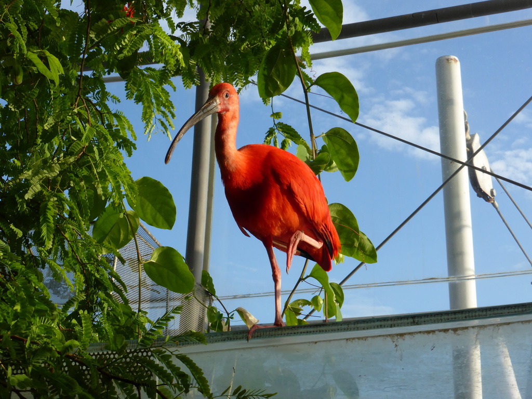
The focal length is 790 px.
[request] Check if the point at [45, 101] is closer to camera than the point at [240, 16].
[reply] yes
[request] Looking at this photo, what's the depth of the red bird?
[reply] Looks like 4.5 ft.
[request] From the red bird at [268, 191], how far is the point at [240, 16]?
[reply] It comes to 1.0 ft.
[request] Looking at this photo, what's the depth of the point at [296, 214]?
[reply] The point at [296, 214] sits about 4.5 ft away.
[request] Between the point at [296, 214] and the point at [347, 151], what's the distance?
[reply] About 0.5 ft apart.
